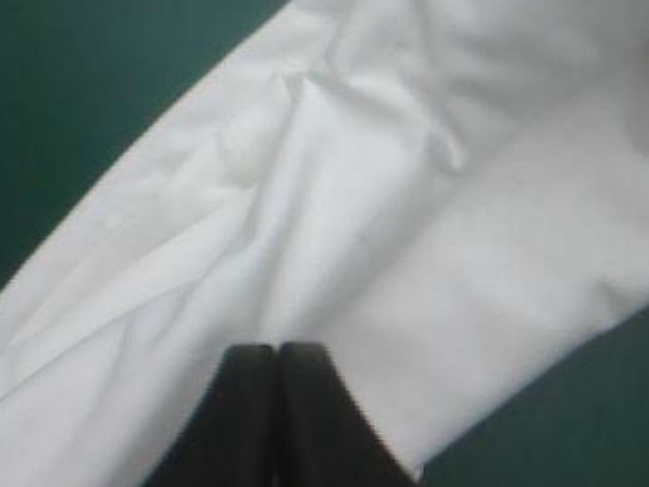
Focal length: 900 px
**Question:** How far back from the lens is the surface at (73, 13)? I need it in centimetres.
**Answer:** Looks like 28 centimetres.

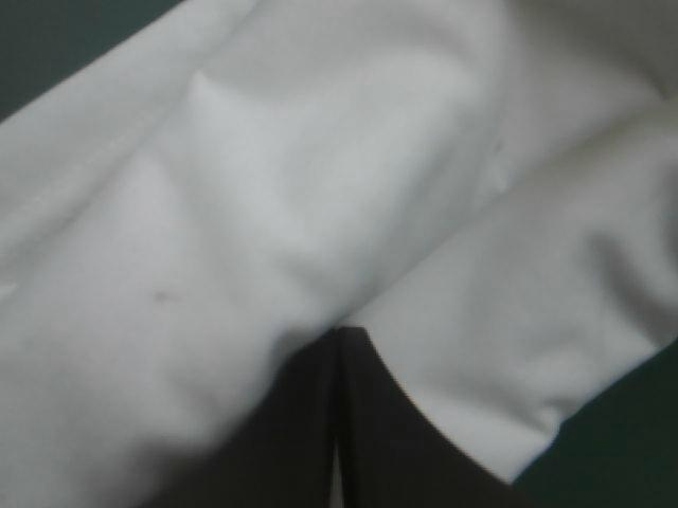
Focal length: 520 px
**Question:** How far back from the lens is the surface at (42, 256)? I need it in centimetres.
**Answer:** Looks like 10 centimetres.

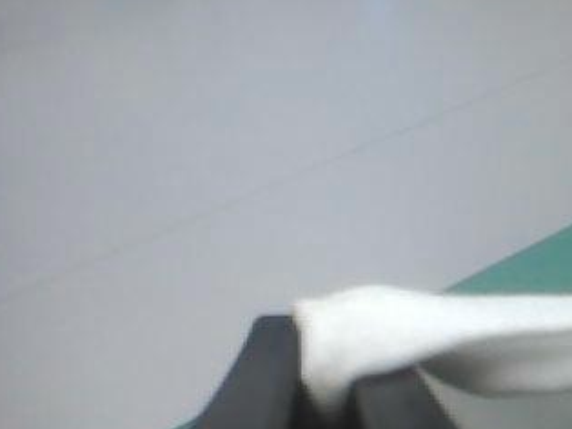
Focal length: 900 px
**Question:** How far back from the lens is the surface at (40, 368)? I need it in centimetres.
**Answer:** Looks like 223 centimetres.

